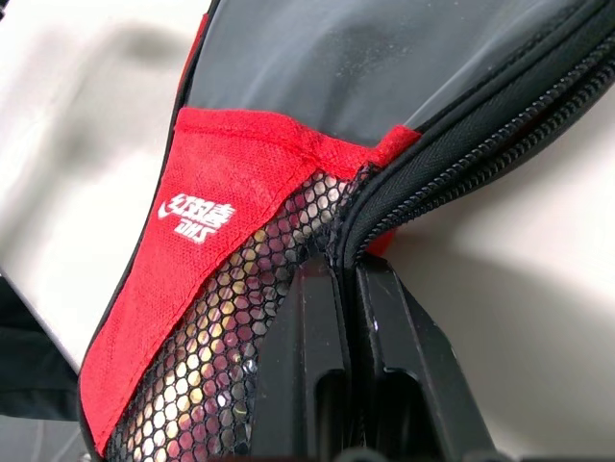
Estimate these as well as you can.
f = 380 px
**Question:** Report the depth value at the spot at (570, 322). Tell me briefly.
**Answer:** The depth of the spot at (570, 322) is 8.7 centimeters.

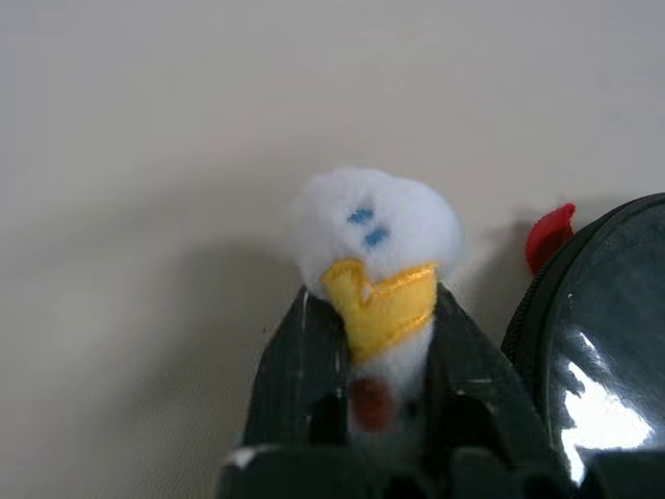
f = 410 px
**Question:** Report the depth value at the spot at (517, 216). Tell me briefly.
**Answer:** The depth of the spot at (517, 216) is 14.7 centimeters.

